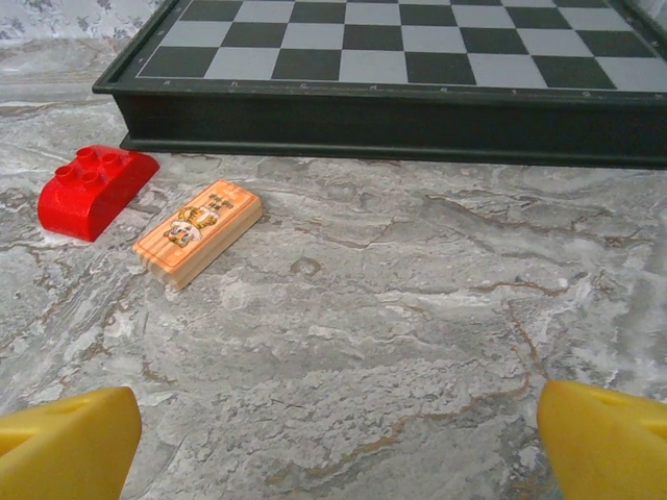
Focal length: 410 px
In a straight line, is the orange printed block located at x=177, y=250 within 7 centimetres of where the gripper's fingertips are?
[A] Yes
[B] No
B
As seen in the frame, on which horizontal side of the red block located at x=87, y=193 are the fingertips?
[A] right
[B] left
A
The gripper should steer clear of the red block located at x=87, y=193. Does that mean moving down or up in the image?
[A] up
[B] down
B
